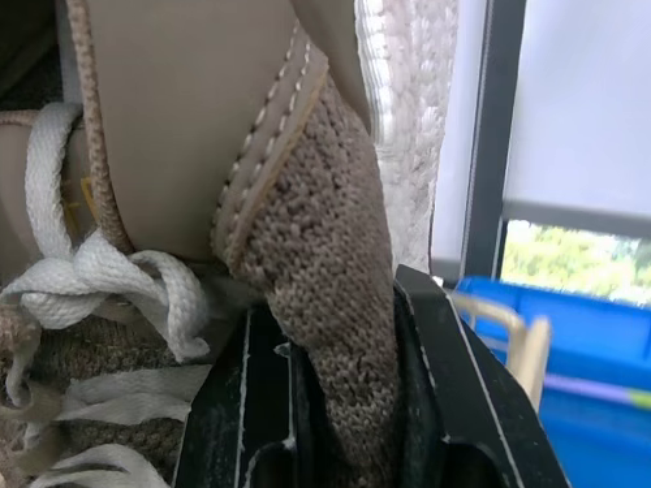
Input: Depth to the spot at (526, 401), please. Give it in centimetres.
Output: 6.5 centimetres
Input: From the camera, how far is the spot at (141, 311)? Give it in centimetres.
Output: 7.5 centimetres
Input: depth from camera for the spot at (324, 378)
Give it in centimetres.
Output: 6.5 centimetres
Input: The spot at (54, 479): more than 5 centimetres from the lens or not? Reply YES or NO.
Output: YES
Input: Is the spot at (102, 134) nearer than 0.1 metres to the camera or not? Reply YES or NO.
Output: YES
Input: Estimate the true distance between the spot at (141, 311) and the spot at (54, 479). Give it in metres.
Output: 0.043 metres
